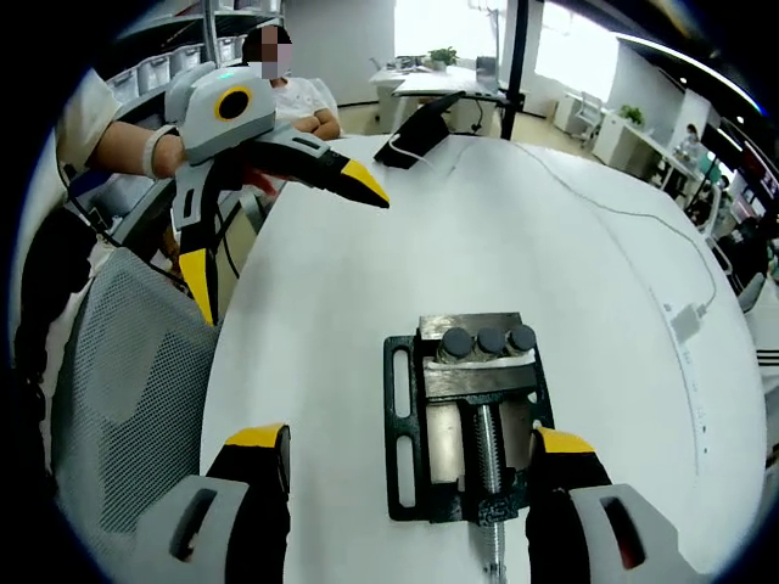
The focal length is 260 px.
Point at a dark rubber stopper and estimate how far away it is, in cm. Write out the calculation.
Location: (458, 343)
Edge pixels: (446, 332), (467, 353)
Size in pixels = sqrt((467 - 446)^2 + (353 - 332)^2) = 30 px
Physical size ≈ 1.8 cm
Distance from the camera = focal length * physical size / size in pixels = 260 * 1.8 / 30 = 15.6 cm
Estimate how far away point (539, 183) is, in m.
0.38
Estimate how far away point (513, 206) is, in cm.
33.4
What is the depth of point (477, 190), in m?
0.35
